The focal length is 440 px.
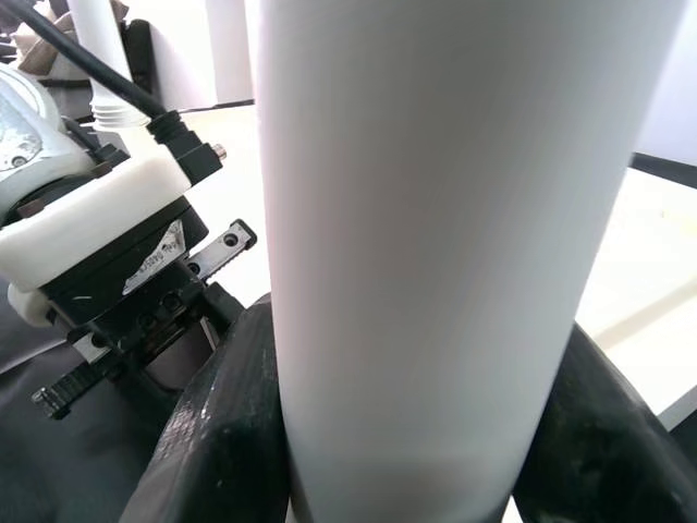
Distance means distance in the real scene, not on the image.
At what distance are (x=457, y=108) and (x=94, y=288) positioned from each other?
4.43 inches

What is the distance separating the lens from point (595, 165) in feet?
0.16

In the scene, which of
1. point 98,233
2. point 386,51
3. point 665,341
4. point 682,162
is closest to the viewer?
point 386,51

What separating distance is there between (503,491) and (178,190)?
109 millimetres

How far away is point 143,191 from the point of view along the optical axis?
0.12 meters

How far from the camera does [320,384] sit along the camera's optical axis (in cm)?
5.3

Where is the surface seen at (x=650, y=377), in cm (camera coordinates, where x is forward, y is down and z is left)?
(20.1, 5.7, -13.9)

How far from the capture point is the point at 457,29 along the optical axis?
0.04 m

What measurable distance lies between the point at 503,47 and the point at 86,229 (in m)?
0.11

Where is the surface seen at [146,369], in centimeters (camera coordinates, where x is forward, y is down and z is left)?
(17.7, 4.7, 8.0)

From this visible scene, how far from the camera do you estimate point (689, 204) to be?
295mm

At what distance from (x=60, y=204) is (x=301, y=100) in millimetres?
93

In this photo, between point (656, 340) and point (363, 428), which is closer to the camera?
point (363, 428)

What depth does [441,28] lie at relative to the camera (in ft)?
0.13

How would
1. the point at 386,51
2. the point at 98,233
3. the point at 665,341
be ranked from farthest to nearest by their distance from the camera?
the point at 665,341, the point at 98,233, the point at 386,51

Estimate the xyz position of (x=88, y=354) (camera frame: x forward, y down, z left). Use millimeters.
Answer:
(160, 36, 93)

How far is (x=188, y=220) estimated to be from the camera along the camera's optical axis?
0.434 feet

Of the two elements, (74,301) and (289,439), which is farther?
(74,301)

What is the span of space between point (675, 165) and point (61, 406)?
530mm

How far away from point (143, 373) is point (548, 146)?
17.3 centimetres

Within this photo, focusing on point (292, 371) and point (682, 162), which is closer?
point (292, 371)

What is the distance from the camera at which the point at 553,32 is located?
0.04m

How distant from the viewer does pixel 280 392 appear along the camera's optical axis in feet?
0.20
